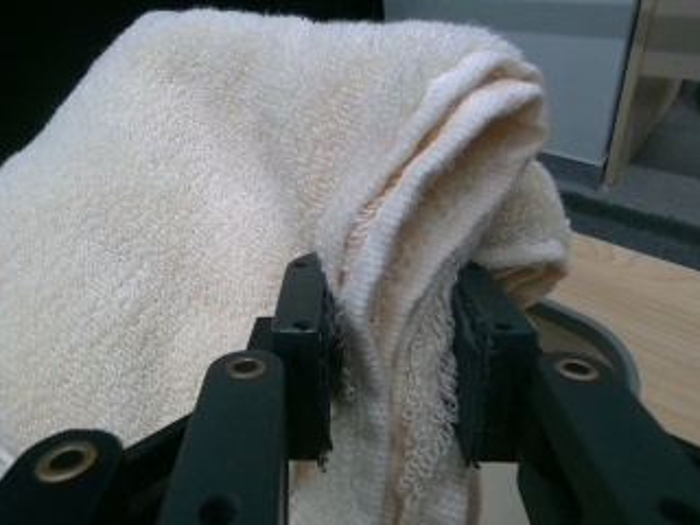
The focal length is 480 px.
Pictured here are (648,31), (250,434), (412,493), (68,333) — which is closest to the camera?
(250,434)

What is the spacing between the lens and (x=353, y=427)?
9.0 cm

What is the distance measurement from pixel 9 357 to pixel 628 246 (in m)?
1.382

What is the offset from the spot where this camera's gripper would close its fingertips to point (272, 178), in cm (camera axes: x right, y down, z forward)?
(-2.6, -2.7, 0.4)

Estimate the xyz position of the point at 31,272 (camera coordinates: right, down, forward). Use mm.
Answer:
(-86, 3, 126)

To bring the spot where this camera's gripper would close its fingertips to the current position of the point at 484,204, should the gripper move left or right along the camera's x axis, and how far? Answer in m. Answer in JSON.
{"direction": "right", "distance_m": 0.018}

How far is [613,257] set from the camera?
14.84 inches

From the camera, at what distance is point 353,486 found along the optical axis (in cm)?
8.9

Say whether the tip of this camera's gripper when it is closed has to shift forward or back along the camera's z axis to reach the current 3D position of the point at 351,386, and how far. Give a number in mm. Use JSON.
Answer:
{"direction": "back", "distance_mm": 22}

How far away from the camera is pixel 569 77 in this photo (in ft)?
3.975

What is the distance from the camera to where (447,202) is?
88 millimetres

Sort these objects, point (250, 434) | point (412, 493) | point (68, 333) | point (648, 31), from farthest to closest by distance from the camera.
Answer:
point (648, 31)
point (68, 333)
point (412, 493)
point (250, 434)

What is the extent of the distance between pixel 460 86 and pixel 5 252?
0.128 meters

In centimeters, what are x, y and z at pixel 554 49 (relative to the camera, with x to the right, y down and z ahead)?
(51.2, -53.4, 119.3)

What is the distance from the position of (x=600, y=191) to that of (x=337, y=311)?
142.1 cm

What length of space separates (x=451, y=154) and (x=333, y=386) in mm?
48

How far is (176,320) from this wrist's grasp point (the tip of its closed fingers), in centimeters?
5.0

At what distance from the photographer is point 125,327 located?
0.116 metres

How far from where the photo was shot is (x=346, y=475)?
9.0cm

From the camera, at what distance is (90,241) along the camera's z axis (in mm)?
127

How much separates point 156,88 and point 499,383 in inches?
4.95

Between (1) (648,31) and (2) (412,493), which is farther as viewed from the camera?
(1) (648,31)

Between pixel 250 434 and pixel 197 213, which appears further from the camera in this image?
pixel 197 213

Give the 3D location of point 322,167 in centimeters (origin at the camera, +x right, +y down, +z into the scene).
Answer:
(-0.6, -2.1, 10.3)

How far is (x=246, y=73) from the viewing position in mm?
124

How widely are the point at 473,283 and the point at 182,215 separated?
0.079 meters

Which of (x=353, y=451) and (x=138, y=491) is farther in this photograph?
(x=353, y=451)
